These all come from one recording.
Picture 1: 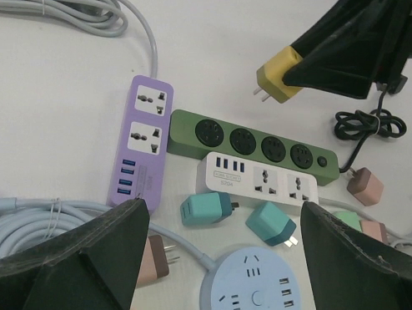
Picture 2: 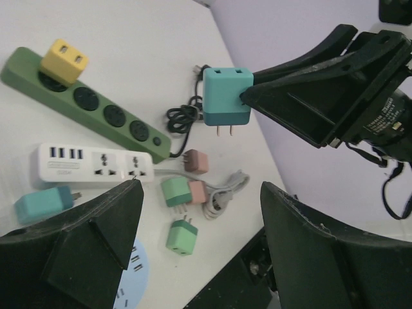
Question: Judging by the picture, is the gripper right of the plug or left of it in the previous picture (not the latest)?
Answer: left

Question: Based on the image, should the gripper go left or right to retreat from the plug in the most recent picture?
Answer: right

